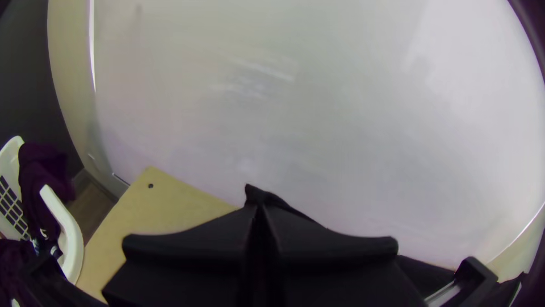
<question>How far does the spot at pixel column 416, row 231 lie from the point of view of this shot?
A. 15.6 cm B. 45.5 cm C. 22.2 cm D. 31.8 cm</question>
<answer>D. 31.8 cm</answer>
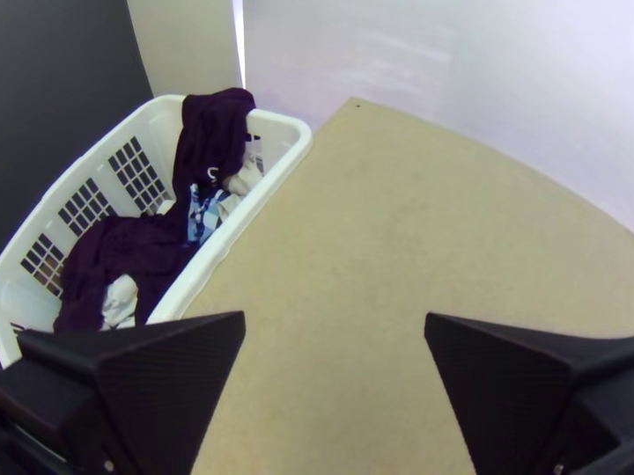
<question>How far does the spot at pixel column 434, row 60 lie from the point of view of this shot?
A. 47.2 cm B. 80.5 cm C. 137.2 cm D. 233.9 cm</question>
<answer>A. 47.2 cm</answer>
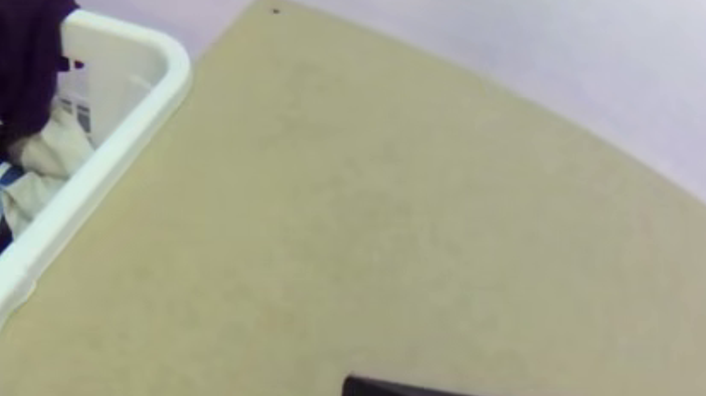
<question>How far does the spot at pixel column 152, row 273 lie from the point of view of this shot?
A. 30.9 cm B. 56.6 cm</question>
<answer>A. 30.9 cm</answer>
